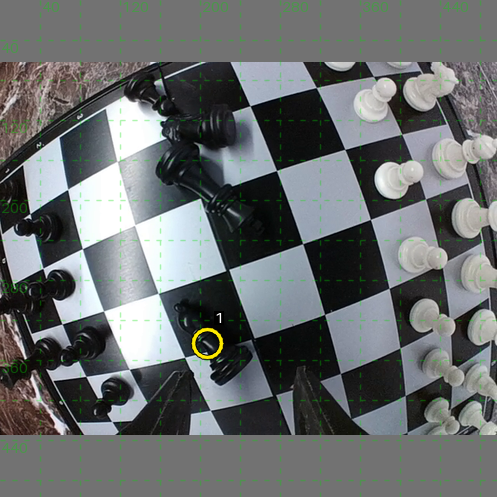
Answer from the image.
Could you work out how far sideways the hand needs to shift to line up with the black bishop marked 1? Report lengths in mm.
Left: 14 millimetres.
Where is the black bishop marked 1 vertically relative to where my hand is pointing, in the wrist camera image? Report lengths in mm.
Up: 8 millimetres.
